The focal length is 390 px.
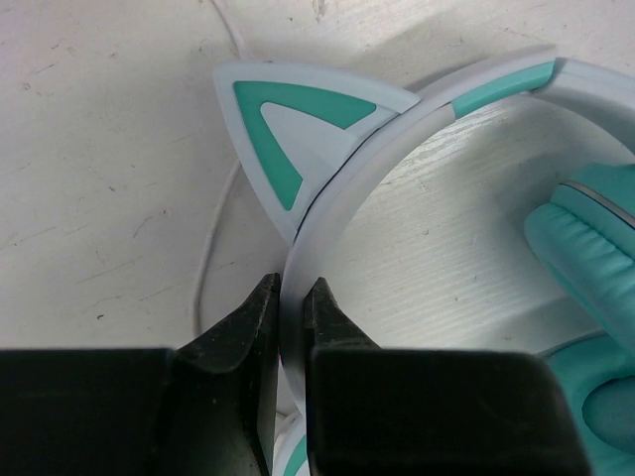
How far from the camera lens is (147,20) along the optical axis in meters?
0.111

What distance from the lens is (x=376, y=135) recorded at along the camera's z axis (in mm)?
103

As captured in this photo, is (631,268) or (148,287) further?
(148,287)

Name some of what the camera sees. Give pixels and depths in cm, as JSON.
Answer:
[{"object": "cat ear", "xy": [288, 119], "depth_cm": 10.4}, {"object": "pale headband", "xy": [397, 150], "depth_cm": 10.4}]

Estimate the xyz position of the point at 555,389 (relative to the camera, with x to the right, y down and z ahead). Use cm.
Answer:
(2.3, 1.4, 3.7)

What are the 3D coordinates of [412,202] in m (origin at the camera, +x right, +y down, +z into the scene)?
(0.037, -0.014, 0.139)

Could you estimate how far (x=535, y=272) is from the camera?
0.507 feet

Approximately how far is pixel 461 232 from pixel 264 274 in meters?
0.076

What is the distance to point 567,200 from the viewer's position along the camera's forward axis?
11.5 centimetres

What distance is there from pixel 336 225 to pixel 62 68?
95mm

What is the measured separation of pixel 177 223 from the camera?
0.139 metres

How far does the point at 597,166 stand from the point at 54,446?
138mm

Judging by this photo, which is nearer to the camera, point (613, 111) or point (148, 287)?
point (613, 111)

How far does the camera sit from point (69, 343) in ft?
0.524

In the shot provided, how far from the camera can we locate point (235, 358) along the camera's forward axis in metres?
0.072

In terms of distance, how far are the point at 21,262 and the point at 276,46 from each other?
0.120 m

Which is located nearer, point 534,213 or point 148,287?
point 534,213

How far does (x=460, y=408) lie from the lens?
3.2cm
